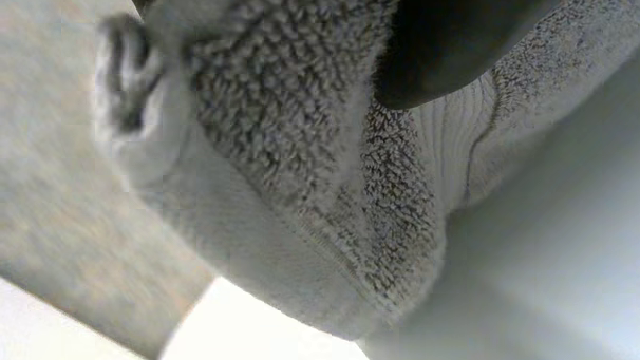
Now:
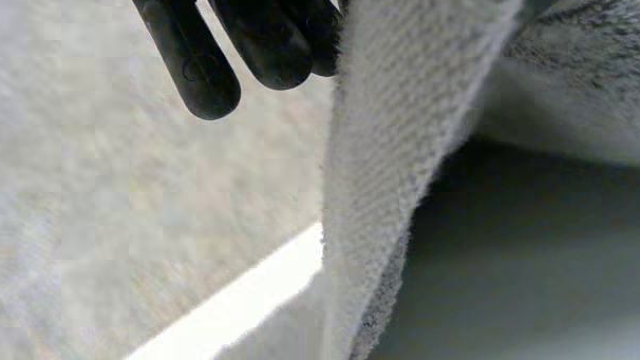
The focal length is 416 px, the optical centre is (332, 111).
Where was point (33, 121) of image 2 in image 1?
[75, 128]
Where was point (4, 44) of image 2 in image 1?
[26, 78]
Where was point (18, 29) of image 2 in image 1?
[30, 62]
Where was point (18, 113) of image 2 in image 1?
[62, 125]
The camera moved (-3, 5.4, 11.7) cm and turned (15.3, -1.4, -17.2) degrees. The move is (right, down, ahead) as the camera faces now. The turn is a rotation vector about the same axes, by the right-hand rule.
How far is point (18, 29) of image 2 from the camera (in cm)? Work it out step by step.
In image 1: (30, 62)
Lens distortion: small
With the camera's turn undone = (30, 62) rotated by (-15.3, 1.4, 17.2) degrees = (62, 89)
Disparity in y = 89 − 29 = 60 px
Pixels from centre = 89 − 111 = -22 px
Depth = (focal length × move down − pixels from centre × move ahead) / disparity = (416 × 5.4 − (-22) × 11.7) / 60 = (2246.4 − (-257.4)) / 60 = 2503.8 / 60 = 41.7 cm
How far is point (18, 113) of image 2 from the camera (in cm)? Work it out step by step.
In image 1: (62, 125)
Lens distortion: small
With the camera's turn undone = (62, 125) rotated by (-15.3, 1.4, 17.2) degrees = (63, 156)
Disparity in x = 63 − 18 = 45 px
Pixels from centre = 63 − 332 = -269 px
Depth = (focal length × move right − pixels from centre × move ahead) / disparity = (416 × (-3) − (-269) × 11.7) / 45 = (-1248 − (-3147.3)) / 45 = 1899.3 / 45 = 42.2 cm
